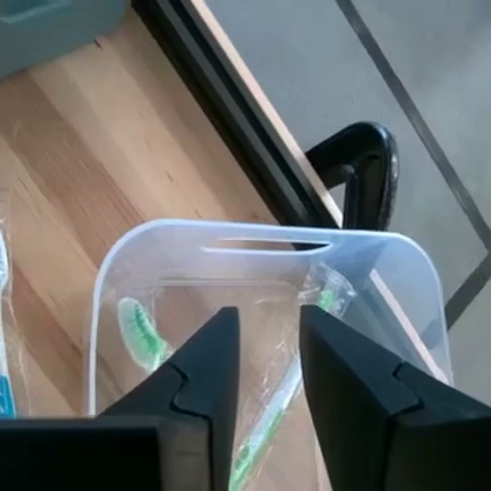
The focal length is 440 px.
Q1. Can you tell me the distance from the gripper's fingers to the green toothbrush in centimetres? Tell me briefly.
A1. 9.6 cm.

